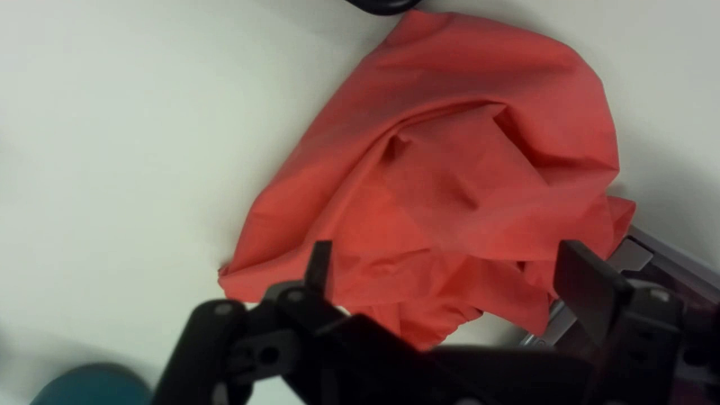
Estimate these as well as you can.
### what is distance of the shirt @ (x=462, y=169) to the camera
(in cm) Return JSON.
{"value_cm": 23.0}

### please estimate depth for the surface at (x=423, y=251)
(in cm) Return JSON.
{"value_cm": 35.6}

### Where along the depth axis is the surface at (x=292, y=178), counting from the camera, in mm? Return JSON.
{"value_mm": 287}

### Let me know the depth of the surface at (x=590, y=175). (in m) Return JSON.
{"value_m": 0.282}

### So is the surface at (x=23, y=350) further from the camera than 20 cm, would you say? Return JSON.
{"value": true}

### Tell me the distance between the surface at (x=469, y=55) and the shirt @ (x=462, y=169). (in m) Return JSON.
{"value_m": 0.085}

